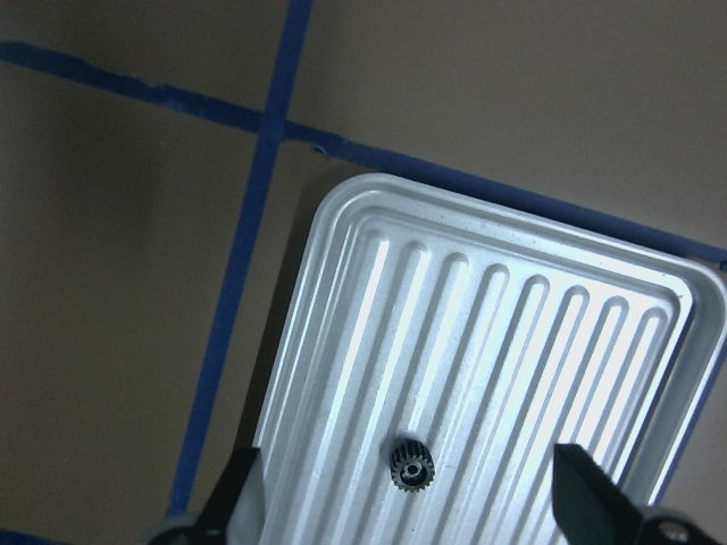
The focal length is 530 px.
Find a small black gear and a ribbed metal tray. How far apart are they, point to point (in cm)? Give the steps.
Small black gear: pixel (412, 464), depth: about 25.6 cm
Ribbed metal tray: pixel (485, 332), depth: about 25.4 cm
Difference in the image plane: about 7.3 cm
Depth difference = 25.6 - 25.4 = 0.2 cm
Distance = sqrt(difference in the image plane^2 + depth difference^2) = sqrt(7.3^2 + 0.2^2) = 7.3 cm
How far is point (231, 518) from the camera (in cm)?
10.9
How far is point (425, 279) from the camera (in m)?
0.25
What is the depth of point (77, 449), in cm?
26.4
